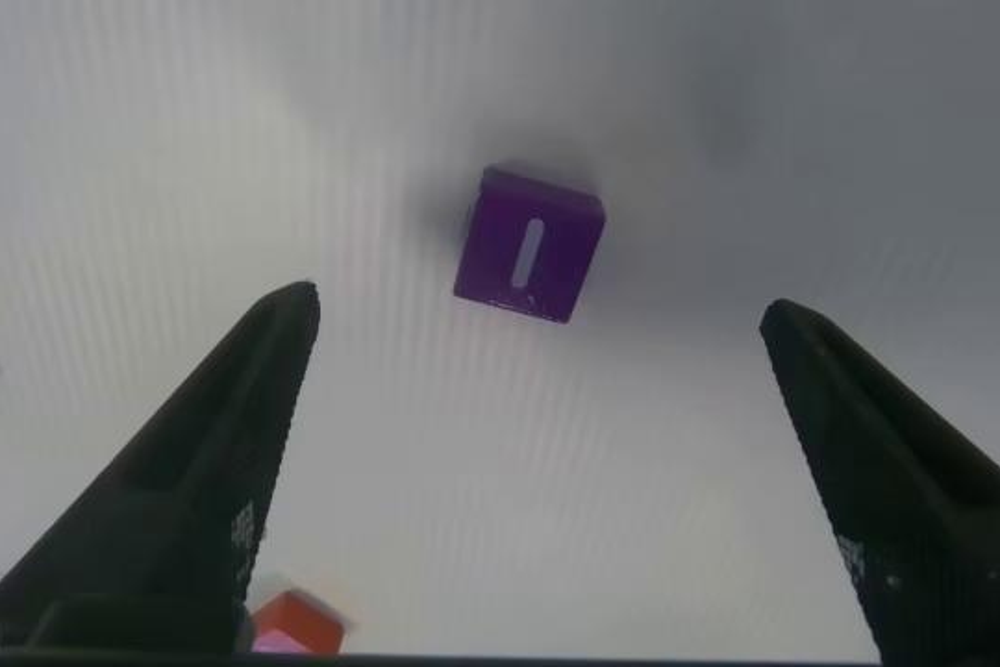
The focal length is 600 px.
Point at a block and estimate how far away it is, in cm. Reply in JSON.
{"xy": [537, 221], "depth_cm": 13.7}
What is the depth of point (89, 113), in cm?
14.5
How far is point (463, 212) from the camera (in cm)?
15.2
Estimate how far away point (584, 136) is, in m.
0.14
